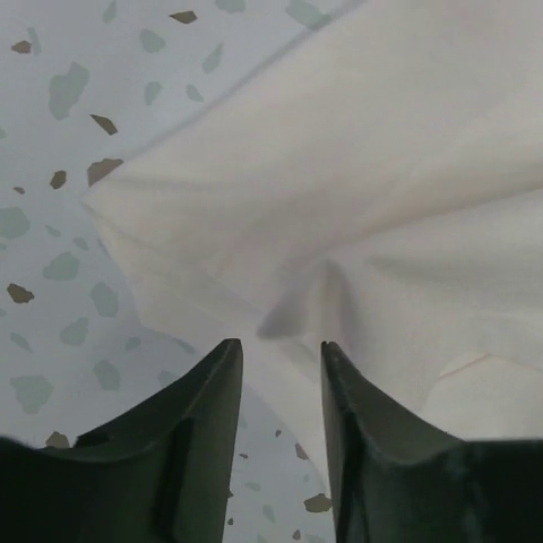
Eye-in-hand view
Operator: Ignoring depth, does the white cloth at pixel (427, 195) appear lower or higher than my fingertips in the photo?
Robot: The white cloth at pixel (427, 195) is higher in the photo.
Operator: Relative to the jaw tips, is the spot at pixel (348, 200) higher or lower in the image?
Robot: In the image, the spot at pixel (348, 200) appears higher than the jaw tips.
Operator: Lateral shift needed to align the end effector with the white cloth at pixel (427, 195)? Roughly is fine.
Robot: Seen from the wrist camera, the white cloth is offset from the fingertips by 6 centimetres to the right.
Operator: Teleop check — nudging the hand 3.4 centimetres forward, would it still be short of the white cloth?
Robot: yes
